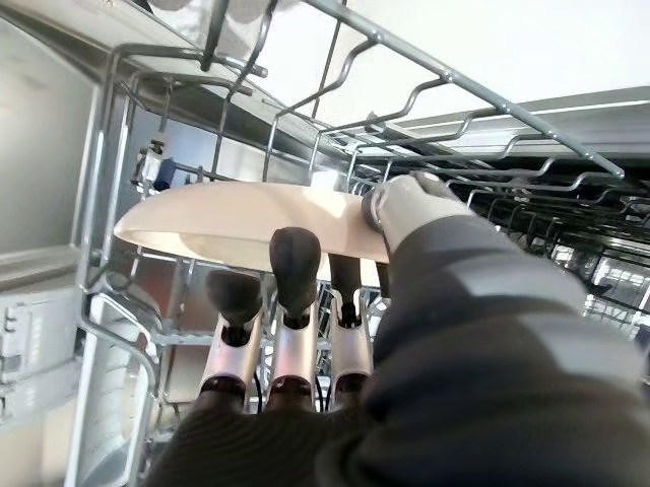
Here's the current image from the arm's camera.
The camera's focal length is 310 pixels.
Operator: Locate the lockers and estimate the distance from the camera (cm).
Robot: This photo doesn't show any lockers.
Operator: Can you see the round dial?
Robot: no
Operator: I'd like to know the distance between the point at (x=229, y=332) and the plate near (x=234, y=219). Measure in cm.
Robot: roughly 4.3 centimeters
